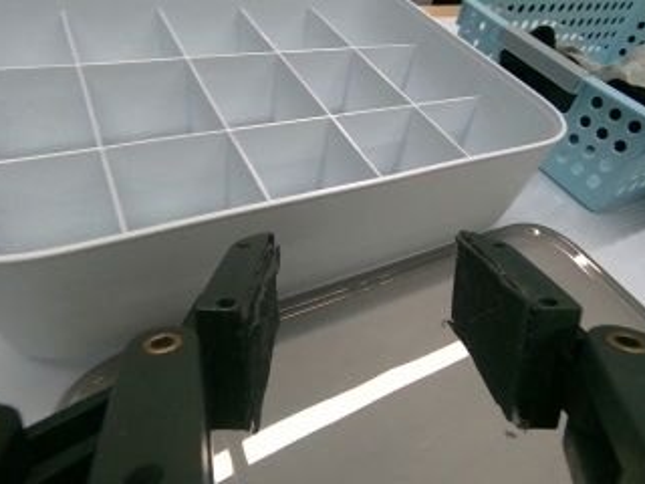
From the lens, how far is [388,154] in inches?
11.65

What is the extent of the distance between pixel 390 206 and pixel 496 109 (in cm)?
14.4

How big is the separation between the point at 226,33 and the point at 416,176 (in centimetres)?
23.3

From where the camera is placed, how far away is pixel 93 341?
183mm

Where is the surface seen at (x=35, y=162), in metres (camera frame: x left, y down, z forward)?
(0.126, -0.035, 0.190)

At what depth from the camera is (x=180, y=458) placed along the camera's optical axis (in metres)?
0.048

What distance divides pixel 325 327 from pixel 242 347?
0.154m

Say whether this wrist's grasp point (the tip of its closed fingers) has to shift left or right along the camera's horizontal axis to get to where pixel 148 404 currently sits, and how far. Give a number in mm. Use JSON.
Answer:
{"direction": "left", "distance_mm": 31}

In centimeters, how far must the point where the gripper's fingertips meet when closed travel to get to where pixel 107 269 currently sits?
9.1

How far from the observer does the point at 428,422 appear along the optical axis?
199 millimetres

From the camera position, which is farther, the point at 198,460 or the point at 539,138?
the point at 539,138

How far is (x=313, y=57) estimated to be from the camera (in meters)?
0.312

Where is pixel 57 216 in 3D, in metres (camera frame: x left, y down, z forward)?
(0.129, -0.012, 0.212)

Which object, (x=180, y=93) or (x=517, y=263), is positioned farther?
(x=180, y=93)

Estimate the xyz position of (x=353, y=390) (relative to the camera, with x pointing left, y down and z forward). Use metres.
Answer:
(-0.015, 0.069, 0.203)

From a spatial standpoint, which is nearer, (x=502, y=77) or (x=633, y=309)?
(x=633, y=309)

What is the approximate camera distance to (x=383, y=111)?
0.884ft

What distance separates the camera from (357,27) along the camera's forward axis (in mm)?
387

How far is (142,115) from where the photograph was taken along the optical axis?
0.919 ft

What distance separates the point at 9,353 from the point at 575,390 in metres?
0.214

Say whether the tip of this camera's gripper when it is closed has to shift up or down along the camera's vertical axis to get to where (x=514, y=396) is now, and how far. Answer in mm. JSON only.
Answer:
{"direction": "down", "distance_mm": 20}

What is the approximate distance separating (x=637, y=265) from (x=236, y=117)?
0.969 feet

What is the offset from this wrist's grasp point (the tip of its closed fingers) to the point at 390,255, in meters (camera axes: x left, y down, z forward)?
(-0.029, 0.000, 0.133)

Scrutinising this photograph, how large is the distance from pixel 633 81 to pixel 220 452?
0.523 metres

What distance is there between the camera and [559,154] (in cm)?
33.7

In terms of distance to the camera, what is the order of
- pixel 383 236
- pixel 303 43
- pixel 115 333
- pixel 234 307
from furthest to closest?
pixel 303 43
pixel 383 236
pixel 115 333
pixel 234 307

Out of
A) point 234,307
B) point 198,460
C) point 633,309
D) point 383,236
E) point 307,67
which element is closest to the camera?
point 198,460
